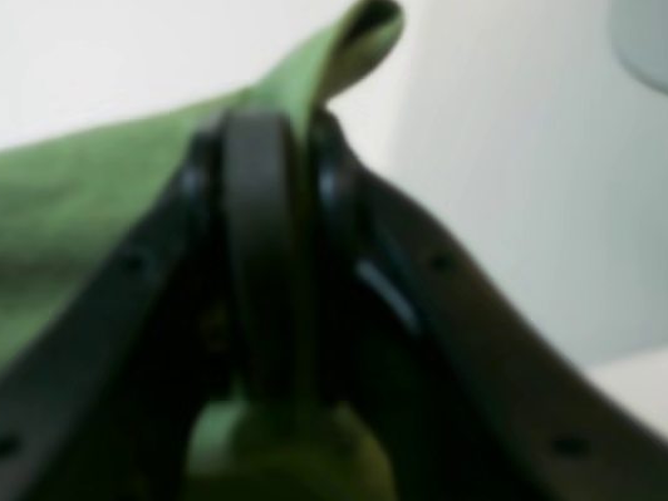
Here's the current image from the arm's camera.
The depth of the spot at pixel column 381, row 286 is 8 cm.
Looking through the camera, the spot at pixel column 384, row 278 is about 8 cm away.
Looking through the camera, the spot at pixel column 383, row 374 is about 9 cm away.
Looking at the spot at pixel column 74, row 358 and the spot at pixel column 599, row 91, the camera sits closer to the spot at pixel column 74, row 358.
